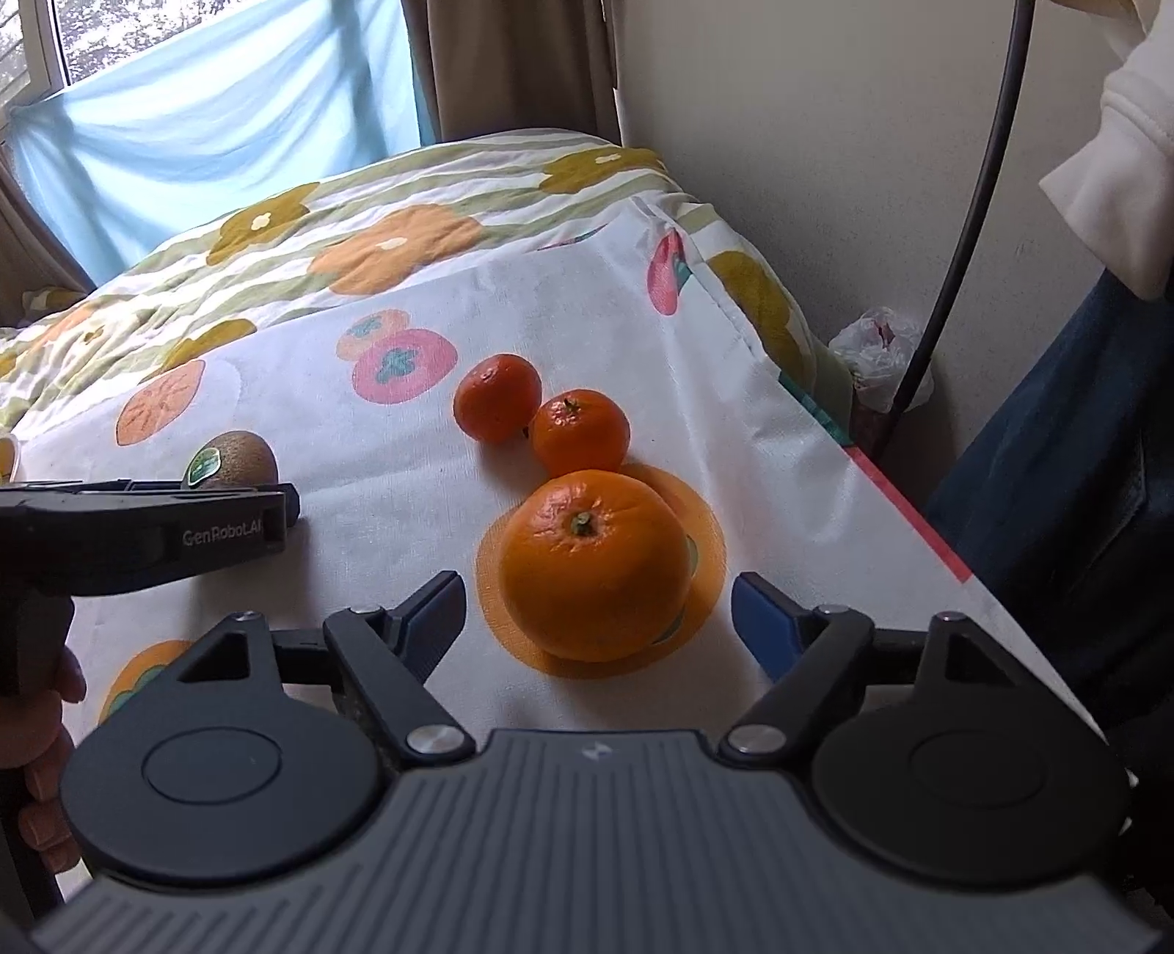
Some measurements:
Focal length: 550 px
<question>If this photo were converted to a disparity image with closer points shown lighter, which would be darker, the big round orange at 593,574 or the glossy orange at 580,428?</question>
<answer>the glossy orange</answer>
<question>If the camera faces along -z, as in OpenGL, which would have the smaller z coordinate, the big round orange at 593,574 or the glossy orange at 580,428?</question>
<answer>the glossy orange</answer>
